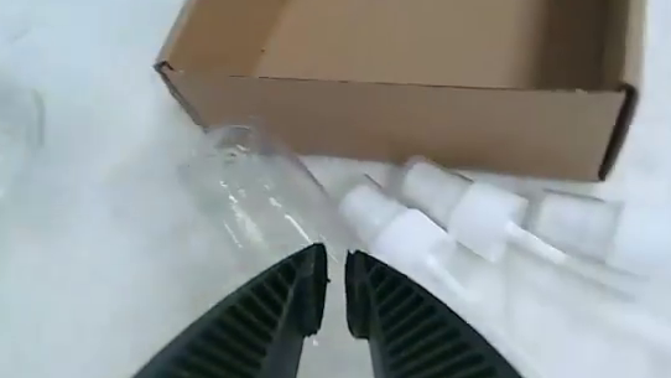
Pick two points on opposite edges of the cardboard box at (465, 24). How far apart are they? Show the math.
Physical size ≈ 19.6 cm
Opposite edges: (183, 8), (641, 35)
Apparent size = √((641 − 183)² + (35 − 8)²) = 459 px
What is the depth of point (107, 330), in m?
0.254
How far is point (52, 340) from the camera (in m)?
0.257
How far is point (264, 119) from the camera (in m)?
0.266
